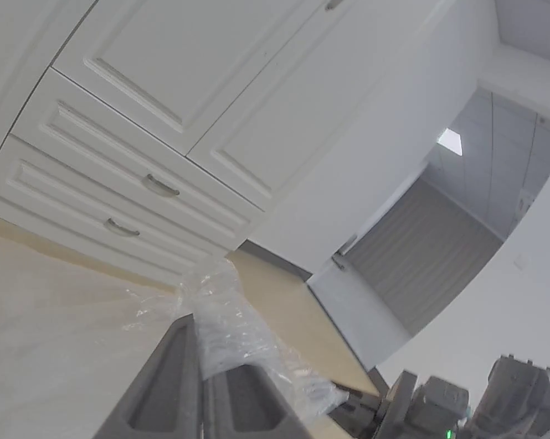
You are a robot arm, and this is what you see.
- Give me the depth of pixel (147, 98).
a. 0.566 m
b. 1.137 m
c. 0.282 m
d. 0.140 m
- a.
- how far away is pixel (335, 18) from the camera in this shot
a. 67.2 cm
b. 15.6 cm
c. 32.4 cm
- a.
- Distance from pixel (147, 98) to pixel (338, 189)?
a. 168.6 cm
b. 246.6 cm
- a.
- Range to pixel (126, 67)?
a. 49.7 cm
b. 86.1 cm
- a.
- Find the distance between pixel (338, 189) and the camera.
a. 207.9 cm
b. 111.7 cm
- a.
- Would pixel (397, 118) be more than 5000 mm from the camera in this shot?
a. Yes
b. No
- b.
